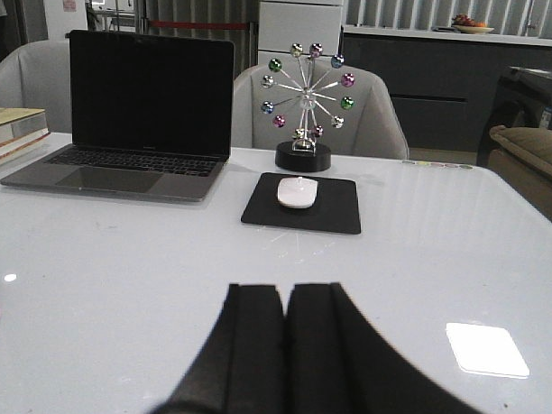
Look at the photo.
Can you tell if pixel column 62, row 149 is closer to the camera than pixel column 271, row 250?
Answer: no
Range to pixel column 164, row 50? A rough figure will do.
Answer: 78 cm
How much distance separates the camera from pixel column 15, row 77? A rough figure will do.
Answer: 114 cm
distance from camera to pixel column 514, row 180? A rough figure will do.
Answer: 144 cm
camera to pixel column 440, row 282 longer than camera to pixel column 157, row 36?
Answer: no
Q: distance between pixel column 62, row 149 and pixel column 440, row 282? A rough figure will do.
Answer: 67 cm
